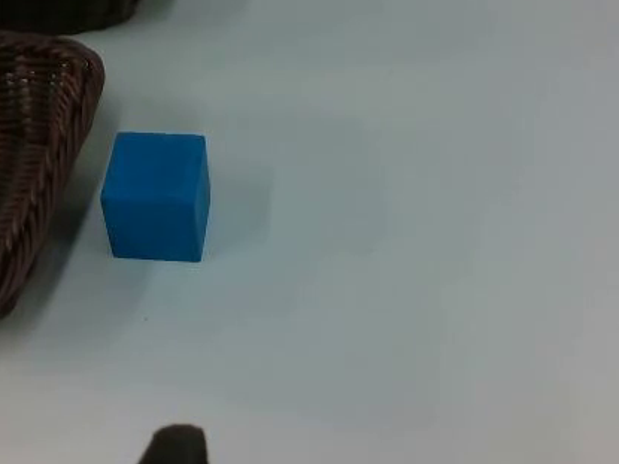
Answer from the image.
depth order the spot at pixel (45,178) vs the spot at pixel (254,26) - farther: The spot at pixel (254,26)
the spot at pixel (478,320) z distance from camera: 47.0cm
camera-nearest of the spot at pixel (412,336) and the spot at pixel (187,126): The spot at pixel (412,336)
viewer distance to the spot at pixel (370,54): 60.4cm
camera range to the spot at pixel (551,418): 43.5cm
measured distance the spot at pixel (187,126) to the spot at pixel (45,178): 13.3cm
